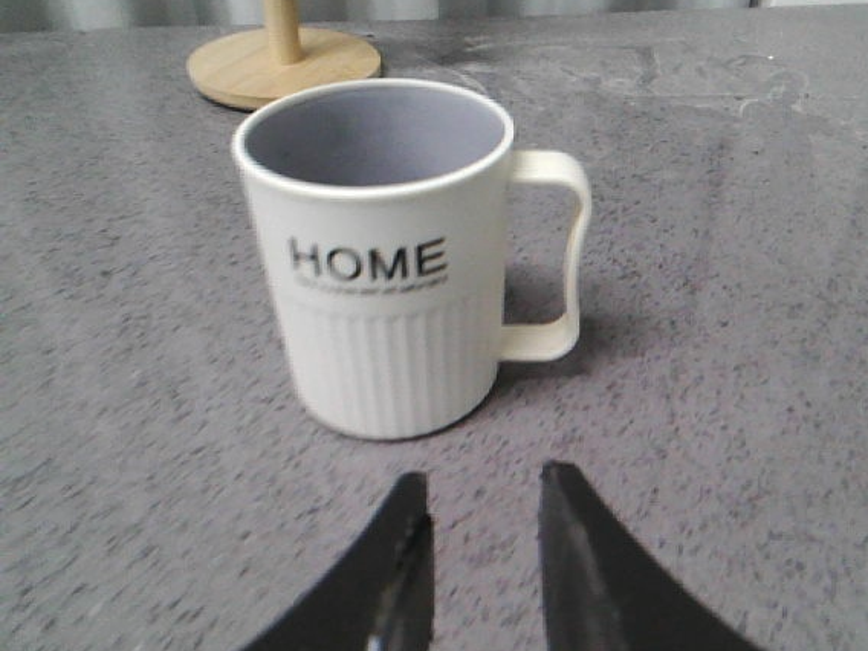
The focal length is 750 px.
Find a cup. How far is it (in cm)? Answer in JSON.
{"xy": [344, 257], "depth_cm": 20.8}
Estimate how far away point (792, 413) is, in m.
0.266
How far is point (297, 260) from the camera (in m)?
0.214
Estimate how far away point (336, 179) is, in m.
0.266
